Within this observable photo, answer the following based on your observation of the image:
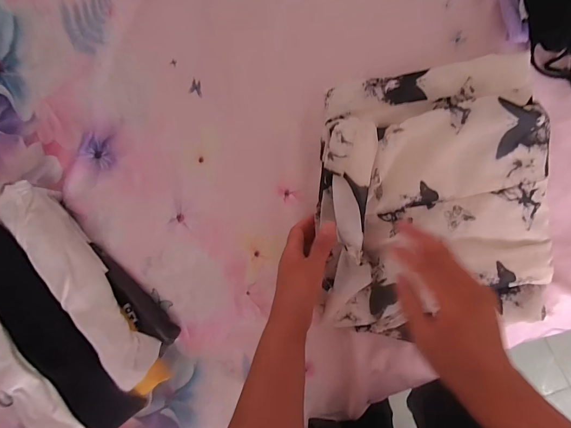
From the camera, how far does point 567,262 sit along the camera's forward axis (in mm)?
371

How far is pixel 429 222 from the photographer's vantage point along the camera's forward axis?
1.165 feet

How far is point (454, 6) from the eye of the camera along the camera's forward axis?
0.379m

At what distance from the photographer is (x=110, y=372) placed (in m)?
0.476

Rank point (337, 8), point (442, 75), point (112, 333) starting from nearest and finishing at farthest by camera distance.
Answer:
point (442, 75) → point (337, 8) → point (112, 333)

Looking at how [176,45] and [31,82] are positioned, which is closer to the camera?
[176,45]

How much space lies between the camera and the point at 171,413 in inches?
21.02

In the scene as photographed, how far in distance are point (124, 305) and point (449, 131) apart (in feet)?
1.649

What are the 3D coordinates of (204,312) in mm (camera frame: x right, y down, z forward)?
(-116, 147, 495)

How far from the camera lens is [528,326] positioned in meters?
0.396

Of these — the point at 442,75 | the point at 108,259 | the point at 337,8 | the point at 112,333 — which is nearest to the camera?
the point at 442,75

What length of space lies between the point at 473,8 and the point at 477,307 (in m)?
0.363

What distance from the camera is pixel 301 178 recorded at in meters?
0.453

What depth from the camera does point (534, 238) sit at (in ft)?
1.108

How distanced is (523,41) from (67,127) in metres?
0.642

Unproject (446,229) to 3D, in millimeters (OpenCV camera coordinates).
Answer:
(185, 18, 348)

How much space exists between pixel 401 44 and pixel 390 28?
2.7 centimetres

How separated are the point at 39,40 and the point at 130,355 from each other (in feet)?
1.608

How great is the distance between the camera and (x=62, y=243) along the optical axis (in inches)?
19.78

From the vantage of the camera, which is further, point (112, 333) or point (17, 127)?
point (17, 127)

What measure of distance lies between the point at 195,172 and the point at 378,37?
31.8 cm

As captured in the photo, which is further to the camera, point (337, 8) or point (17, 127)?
point (17, 127)

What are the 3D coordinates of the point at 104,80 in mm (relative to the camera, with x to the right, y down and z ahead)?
(-263, -198, 510)
